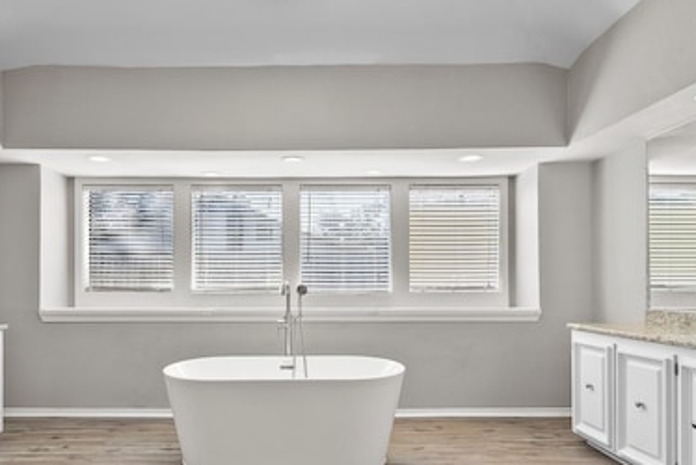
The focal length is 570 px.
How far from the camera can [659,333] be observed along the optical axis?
320 centimetres

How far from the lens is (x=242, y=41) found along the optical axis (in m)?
3.82

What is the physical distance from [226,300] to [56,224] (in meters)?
1.55

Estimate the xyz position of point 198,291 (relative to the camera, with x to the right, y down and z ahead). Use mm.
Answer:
(-1315, 516, 4895)

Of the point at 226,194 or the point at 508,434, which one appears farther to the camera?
the point at 226,194

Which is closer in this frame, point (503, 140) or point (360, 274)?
point (503, 140)

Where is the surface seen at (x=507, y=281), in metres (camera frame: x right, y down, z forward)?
(1.37, 0.44, 5.10)

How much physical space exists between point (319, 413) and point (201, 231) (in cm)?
240

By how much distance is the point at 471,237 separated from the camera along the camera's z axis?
16.9 ft

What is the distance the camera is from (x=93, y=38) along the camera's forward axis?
12.2 ft

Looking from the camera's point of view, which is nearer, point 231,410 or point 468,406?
point 231,410

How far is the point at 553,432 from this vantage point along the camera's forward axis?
161 inches

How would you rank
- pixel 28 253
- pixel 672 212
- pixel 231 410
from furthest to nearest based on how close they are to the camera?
1. pixel 28 253
2. pixel 672 212
3. pixel 231 410

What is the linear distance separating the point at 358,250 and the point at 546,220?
5.03ft

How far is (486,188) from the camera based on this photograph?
17.0ft

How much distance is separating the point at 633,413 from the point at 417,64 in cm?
256

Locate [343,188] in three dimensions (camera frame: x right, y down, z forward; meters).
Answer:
(-0.05, -0.37, 5.06)

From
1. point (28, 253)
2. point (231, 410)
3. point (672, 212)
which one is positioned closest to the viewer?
point (231, 410)

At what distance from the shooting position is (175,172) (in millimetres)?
4739

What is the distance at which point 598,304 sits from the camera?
4492 millimetres

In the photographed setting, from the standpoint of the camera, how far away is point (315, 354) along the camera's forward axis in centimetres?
450

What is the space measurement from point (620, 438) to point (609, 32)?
7.87 feet

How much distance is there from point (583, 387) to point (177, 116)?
326 cm
